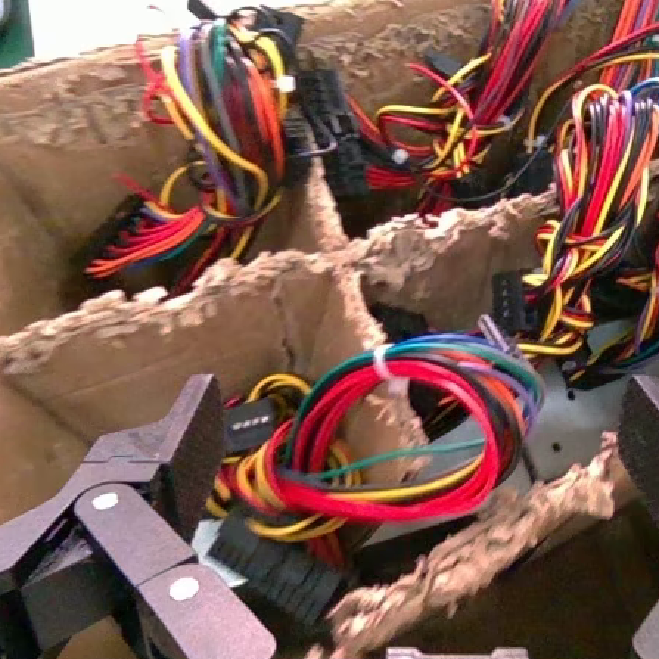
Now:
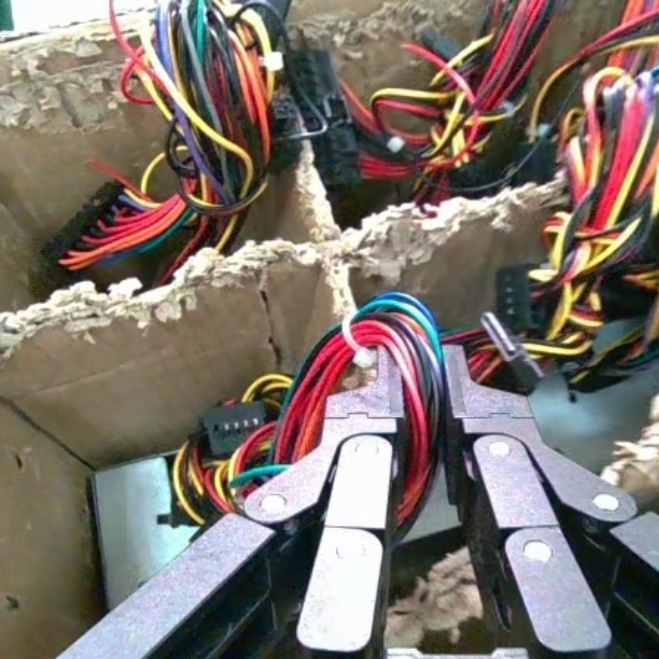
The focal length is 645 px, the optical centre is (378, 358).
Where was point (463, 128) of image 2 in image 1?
[463, 142]
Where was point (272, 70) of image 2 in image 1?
[284, 91]
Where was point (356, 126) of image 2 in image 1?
[362, 139]
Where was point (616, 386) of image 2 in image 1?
[613, 384]
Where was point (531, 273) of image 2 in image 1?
[525, 278]
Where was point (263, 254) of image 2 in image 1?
[276, 263]
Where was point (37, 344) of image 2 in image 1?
[70, 349]
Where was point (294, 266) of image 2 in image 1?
[305, 274]
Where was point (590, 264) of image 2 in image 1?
[578, 269]
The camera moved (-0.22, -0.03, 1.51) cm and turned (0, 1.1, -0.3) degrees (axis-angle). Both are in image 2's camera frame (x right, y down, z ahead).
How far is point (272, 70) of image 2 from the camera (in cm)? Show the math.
Same point in image 1: (284, 91)
Lens distortion: small
With the camera's turn undone = (284, 91) rotated by (0, -1.1, 0.3) degrees = (273, 90)
Shift in y = 90 - 70 = 20 px
Pixels from centre = 90 - 358 = -268 px
Depth = (focal length × move down - pixels from centre × move ahead) / shift = (645 × (-0.03) - (-268) × 1.51) / 20 = (-19.35 - (-404.68)) / 20 = 385.33 / 20 = 19.3 cm
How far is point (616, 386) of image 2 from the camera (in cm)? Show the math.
Same point in image 1: (613, 384)
Lens distortion: small
With the camera's turn undone = (613, 384) rotated by (0, -1.1, 0.3) degrees = (599, 385)
Shift in x = 599 - 616 = -17 px
Pixels from centre = 599 - 378 = 221 px
Depth = (focal length × move right - pixels from centre × move ahead) / shift = (645 × (-0.22) - 221 × 1.51) / (-17) = (-141.9 - 333.71) / (-17) = -475.61 / (-17) = 28.0 cm
